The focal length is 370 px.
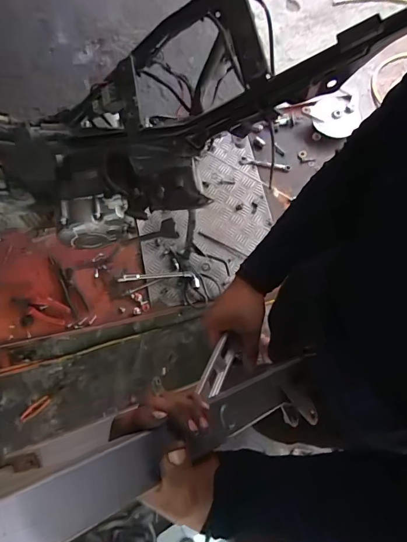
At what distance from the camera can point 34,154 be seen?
2.199ft

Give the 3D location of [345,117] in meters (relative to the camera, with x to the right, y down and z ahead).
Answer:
(0.452, -0.489, 1.167)

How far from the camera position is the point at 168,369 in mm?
1414

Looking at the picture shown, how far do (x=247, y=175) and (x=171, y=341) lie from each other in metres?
0.687

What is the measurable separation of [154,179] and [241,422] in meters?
0.567

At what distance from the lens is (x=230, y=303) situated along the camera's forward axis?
1.575 ft

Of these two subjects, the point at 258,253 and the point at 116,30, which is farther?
the point at 116,30

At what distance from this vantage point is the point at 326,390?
46.0 cm

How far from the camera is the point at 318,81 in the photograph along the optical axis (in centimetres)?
50.0

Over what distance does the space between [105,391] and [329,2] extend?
91.33 inches

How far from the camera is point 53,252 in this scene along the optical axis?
112.9 cm

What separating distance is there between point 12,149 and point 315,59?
0.516m

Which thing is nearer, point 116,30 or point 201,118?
point 201,118

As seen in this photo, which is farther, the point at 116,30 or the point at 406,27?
the point at 116,30

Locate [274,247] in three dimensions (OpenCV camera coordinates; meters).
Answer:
(0.101, -0.033, 0.521)

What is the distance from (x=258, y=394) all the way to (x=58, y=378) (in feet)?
3.993

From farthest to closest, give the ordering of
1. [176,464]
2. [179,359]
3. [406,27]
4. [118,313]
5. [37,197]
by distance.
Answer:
[179,359], [118,313], [37,197], [406,27], [176,464]

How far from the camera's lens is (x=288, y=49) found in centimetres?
193.9

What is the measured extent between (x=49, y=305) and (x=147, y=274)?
0.926 feet

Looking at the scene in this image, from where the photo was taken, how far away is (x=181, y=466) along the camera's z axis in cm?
26.7

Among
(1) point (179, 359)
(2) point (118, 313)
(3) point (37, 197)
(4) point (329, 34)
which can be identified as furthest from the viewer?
(4) point (329, 34)

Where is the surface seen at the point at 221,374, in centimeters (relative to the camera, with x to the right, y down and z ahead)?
(2.2, 12.5, 44.4)

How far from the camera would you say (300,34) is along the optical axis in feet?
6.307
